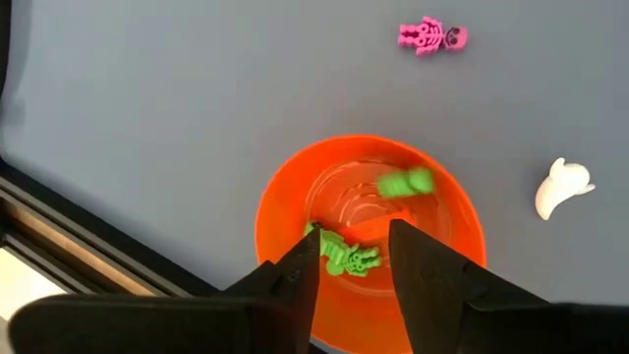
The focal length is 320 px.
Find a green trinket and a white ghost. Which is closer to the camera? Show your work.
Green trinket: at (350, 258), depth ≈ 19.5 cm
White ghost: at (561, 187), depth ≈ 15.8 cm
Depths: 15.8 < 19.5
Closer to the camera: white ghost
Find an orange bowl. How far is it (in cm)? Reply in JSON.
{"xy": [285, 212], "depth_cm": 19.1}
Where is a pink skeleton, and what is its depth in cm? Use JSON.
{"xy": [431, 36], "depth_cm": 16.4}
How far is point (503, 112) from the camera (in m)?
0.169
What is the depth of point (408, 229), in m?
0.094
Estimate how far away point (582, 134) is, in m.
0.159
